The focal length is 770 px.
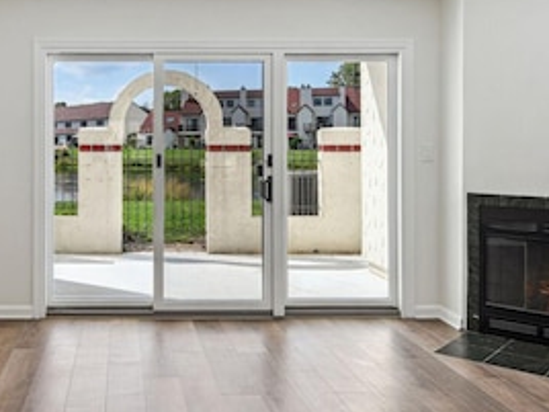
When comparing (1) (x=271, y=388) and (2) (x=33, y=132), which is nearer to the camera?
(1) (x=271, y=388)

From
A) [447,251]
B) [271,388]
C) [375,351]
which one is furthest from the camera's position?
[447,251]

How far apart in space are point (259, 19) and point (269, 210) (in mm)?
1422

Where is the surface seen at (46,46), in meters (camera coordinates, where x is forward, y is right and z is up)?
(5.46, -1.68, 1.17)

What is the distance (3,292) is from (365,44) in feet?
10.6

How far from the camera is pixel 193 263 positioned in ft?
19.1

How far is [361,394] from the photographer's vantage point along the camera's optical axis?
13.3ft

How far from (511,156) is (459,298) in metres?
1.08

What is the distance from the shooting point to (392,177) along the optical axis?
5886mm

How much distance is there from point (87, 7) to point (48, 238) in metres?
1.73

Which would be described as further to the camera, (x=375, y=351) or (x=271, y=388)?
(x=375, y=351)

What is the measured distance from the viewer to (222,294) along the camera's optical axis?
5825mm

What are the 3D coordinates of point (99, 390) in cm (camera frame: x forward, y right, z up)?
(399, -91, -95)

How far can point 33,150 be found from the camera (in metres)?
5.47

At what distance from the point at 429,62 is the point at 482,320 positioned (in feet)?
6.25

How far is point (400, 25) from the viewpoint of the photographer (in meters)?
5.73

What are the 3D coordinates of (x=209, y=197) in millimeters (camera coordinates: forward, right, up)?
(5775, -493, 65)

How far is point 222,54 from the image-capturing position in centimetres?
566

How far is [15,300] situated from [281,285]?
1968mm

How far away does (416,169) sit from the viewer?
5809mm

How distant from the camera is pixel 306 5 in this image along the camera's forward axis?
18.6 ft

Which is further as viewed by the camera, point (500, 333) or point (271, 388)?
point (500, 333)

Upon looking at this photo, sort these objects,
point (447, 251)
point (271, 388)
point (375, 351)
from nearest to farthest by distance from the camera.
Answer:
point (271, 388)
point (375, 351)
point (447, 251)
